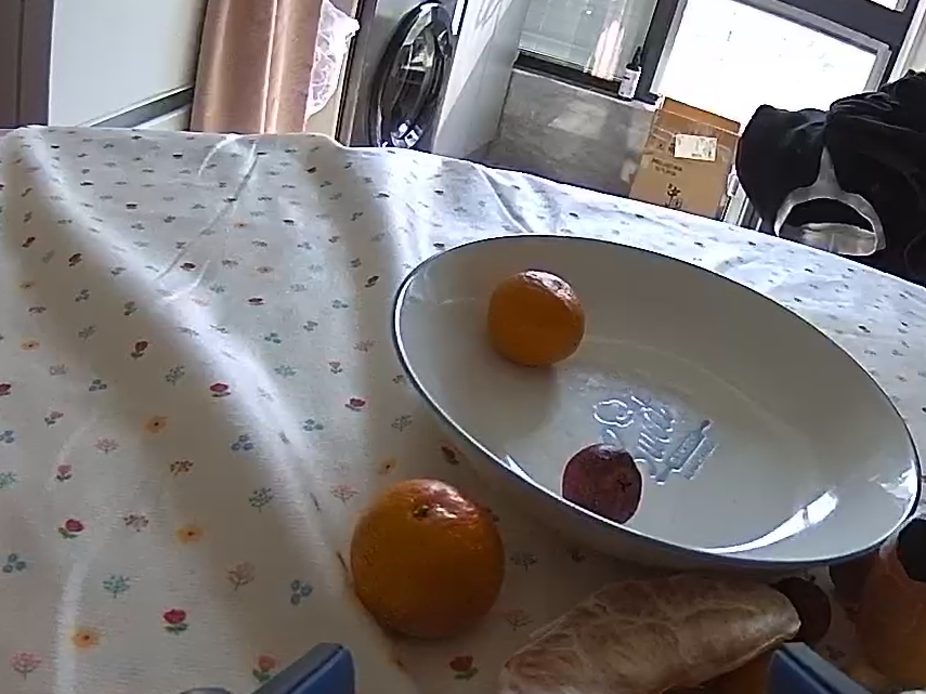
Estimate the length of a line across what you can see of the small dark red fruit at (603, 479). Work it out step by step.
Real size ≈ 2.6 cm
Edges: (565, 465), (641, 494)
Apparent size = sqrt((641 - 565)^2 + (494 - 465)^2) = 81 px
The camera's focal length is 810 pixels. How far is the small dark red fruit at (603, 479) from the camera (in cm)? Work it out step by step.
Depth = focal length * real size / apparent size = 810 * 2.6 / 81 = 26.0 cm
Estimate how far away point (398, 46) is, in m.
1.631
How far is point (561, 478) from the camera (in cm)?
26.6
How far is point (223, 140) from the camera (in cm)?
47.5
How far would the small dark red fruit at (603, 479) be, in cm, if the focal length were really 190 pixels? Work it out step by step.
Depth = focal length * real size / apparent size = 190 * 2.6 / 81 = 6.1 cm
